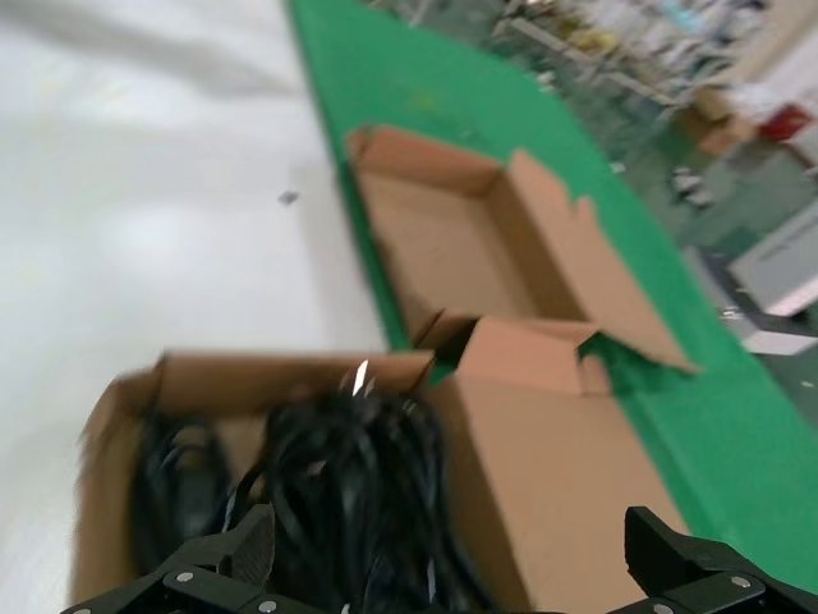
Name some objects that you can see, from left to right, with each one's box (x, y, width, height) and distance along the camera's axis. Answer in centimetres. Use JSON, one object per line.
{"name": "brown cardboard box", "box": [70, 352, 362, 250], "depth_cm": 29.3}
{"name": "open cardboard box", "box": [72, 319, 611, 294], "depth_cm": 35.7}
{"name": "black cable bundle", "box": [130, 411, 101, 163], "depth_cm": 25.6}
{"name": "black cable bundle", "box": [231, 391, 265, 223], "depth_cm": 26.4}
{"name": "open cardboard box", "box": [349, 127, 346, 244], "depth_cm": 55.8}
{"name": "brown cardboard box", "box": [676, 107, 82, 50], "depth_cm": 487.3}
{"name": "open cardboard box", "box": [676, 86, 83, 70], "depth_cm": 485.2}
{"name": "red object", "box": [760, 104, 54, 38], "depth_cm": 572.9}

